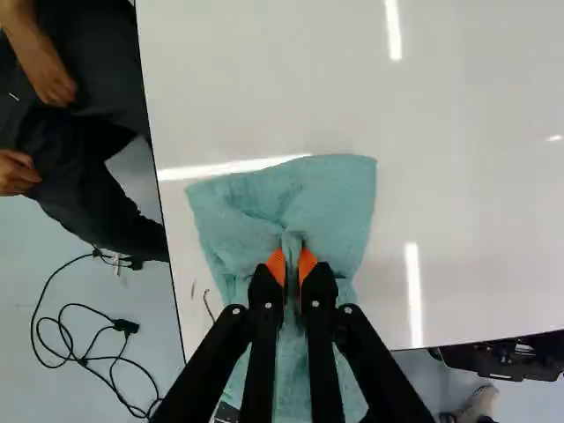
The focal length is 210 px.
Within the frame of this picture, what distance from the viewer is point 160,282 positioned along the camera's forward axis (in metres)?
1.054

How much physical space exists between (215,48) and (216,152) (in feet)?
0.328

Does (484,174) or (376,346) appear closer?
(376,346)

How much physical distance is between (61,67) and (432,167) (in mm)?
602

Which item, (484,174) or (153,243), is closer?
(484,174)

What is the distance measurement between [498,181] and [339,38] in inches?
7.76

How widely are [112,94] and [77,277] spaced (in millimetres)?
1181

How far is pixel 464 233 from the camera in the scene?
0.194 m

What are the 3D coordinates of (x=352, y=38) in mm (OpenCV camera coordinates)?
(57, -168, 193)

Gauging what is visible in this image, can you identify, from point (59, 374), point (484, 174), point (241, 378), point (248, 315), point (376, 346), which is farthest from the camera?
point (59, 374)

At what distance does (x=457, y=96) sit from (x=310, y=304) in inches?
8.83

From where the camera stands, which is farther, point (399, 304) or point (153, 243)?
point (153, 243)

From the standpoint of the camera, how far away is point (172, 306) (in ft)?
3.463

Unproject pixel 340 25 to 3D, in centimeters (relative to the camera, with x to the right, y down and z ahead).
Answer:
(4.7, -18.1, 19.3)

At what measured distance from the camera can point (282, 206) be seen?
0.184m

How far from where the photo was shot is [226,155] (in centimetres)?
20.8

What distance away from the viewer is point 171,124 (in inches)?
8.33

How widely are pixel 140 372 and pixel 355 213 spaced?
150.1cm

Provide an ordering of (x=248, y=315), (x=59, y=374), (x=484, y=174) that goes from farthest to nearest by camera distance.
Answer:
(x=59, y=374) → (x=484, y=174) → (x=248, y=315)

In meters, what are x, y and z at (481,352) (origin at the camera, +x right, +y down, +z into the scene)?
(0.755, 0.529, 0.806)

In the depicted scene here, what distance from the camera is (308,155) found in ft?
0.661

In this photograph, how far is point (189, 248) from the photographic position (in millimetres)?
219

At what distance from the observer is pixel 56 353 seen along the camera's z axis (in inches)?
44.70
